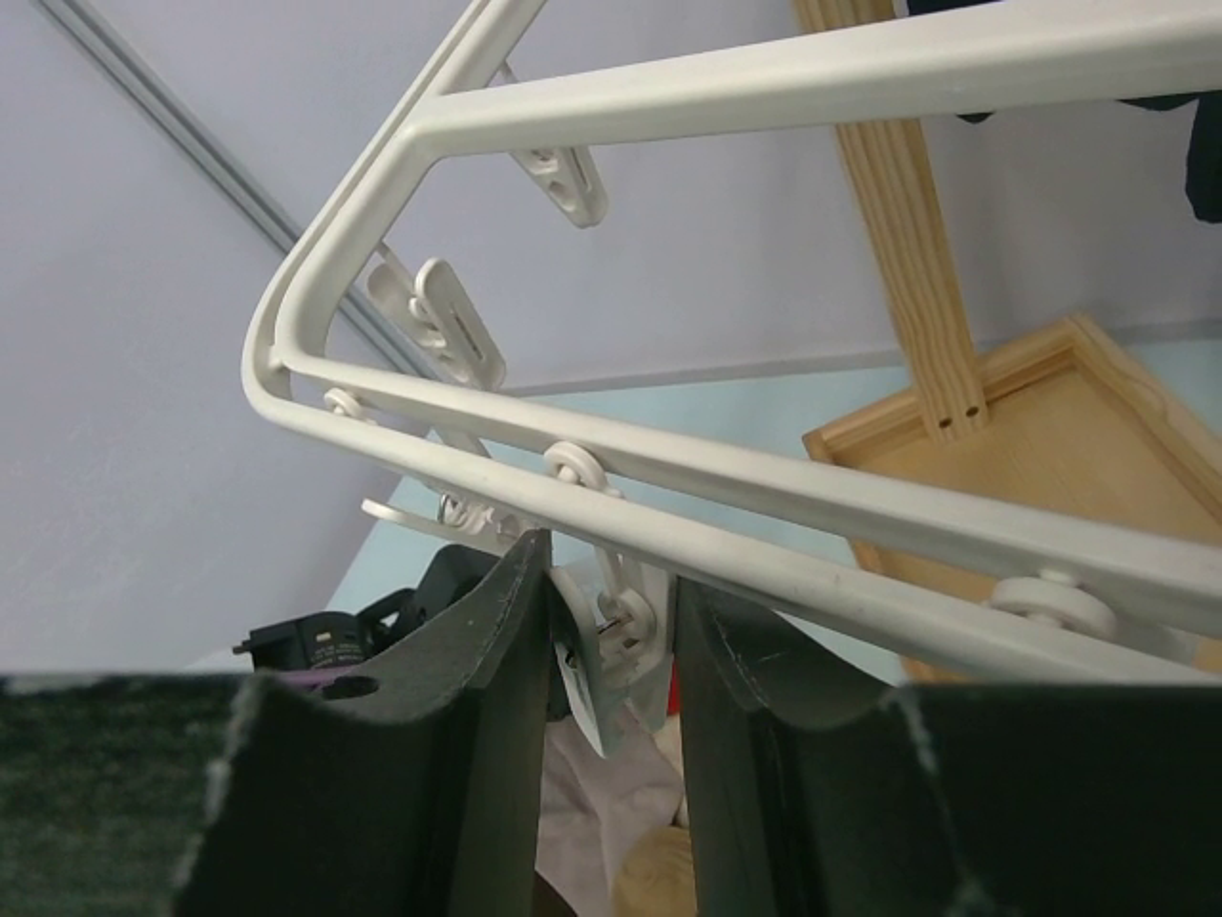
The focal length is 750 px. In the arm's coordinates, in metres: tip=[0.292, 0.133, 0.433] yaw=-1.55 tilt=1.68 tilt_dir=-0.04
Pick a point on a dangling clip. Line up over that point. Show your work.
Dangling clip: at (640, 621)
Where the gripper would land: (613, 546)
Offset right in the image ≈ 0.002 m
Offset up in the image ≈ -0.014 m
Image right, in the arm's axes = (cos(yaw), sin(yaw)) = (cos(-1.55), sin(-1.55)) = (0.021, -1.000)
Image up, in the arm's axes = (-sin(yaw), cos(yaw)) = (1.000, 0.021)
Move = offset right * image right + offset up * image up = 0.002 * (0.021, -1.000) + (-0.014) * (1.000, 0.021) = (-0.014, -0.002) m
Goal = tip + move = (0.292, 0.133) + (-0.014, -0.002) = (0.278, 0.131) m
Length of the move = sqrt((-0.014)^2 + (-0.002)^2) = 0.014 m
Lined up to begin with (within 0.02 m)? 0.014 < 0.02, so yes
